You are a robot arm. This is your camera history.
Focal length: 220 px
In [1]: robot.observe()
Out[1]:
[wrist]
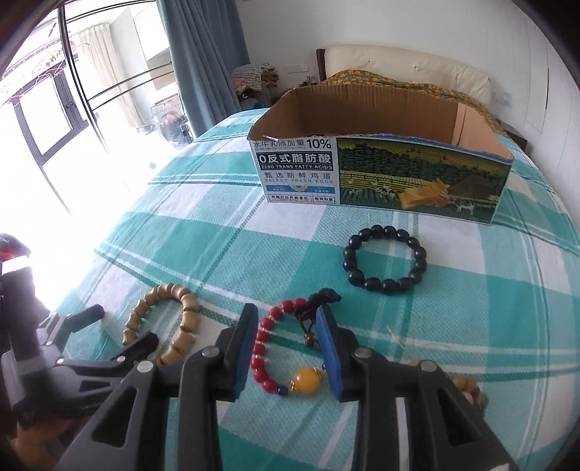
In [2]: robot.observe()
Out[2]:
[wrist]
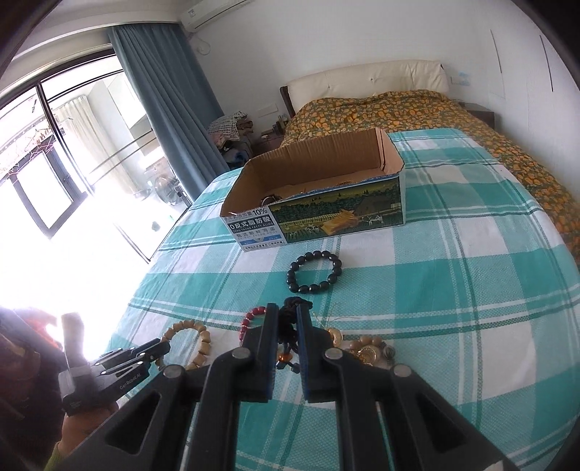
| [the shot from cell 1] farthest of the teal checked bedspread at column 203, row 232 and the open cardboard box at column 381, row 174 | the teal checked bedspread |
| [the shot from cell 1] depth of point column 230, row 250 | 218 mm |
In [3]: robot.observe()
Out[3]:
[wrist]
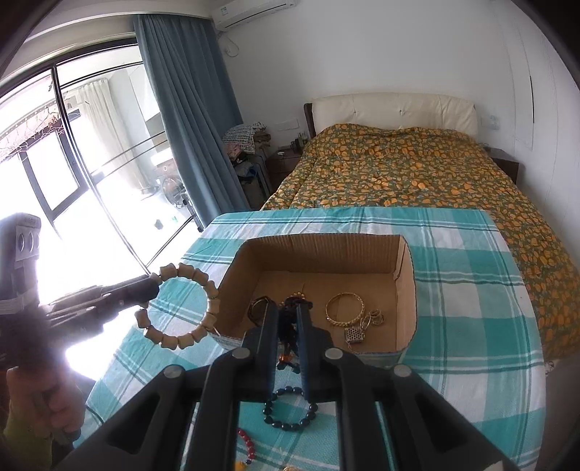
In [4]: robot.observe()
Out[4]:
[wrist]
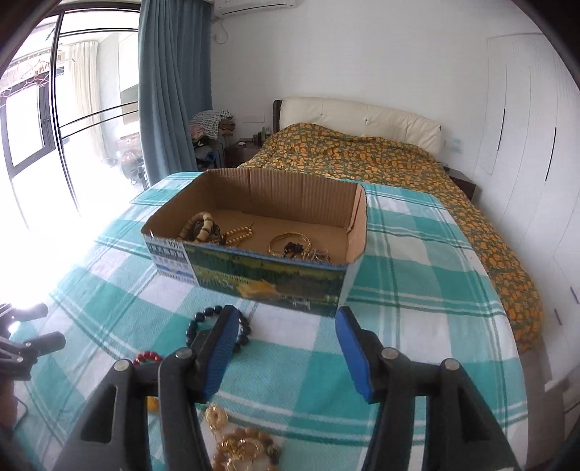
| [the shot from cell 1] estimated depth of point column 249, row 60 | 1792 mm |
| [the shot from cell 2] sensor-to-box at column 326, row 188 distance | 276 mm |
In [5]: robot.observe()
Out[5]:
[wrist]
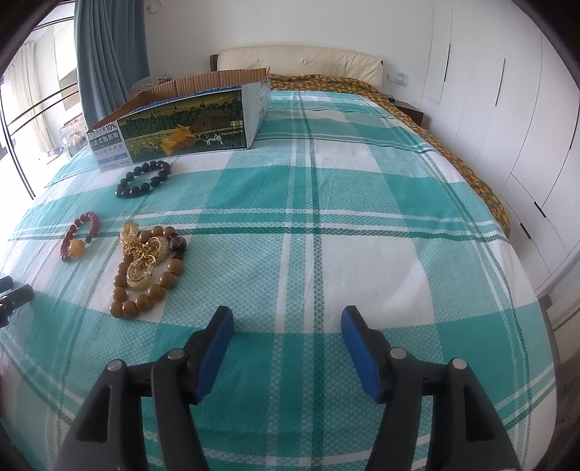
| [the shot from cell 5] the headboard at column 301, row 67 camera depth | 1575 mm |
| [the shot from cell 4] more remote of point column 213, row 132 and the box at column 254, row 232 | point column 213, row 132 |
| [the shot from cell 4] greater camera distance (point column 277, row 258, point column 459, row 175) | point column 459, row 175 |
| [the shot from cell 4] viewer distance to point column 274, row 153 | 1764 mm |
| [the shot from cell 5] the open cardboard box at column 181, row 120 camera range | 218 mm |
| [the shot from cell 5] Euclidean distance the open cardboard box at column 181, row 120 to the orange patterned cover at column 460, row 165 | 1292 mm |
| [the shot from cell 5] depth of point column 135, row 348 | 106 mm |
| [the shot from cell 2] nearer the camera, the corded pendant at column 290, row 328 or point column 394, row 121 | the corded pendant at column 290, row 328 |
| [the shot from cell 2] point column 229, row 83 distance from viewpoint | 1974 mm |
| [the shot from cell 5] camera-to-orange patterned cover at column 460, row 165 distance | 865 mm |
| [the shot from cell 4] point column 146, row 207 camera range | 491 mm |
